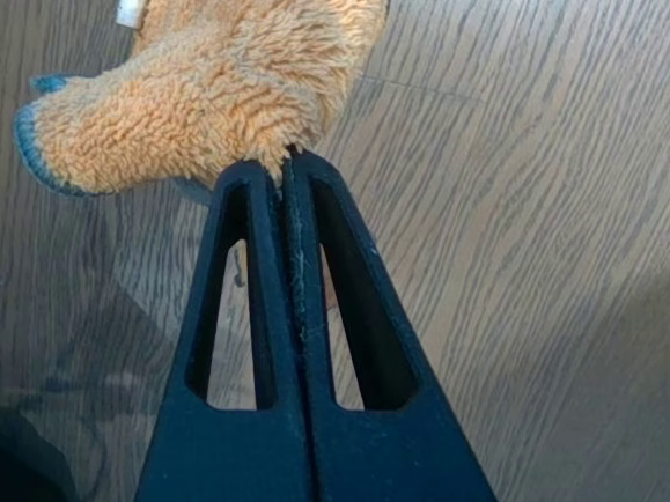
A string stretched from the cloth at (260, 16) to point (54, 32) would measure 30.5 cm.
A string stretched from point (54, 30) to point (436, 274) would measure 28.3 cm.
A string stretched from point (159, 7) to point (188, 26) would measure 1.4 cm.
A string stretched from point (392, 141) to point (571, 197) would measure 11.8 cm.
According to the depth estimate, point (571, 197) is 48.3 cm from the camera.
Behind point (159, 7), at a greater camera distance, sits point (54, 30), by 24.0 cm.
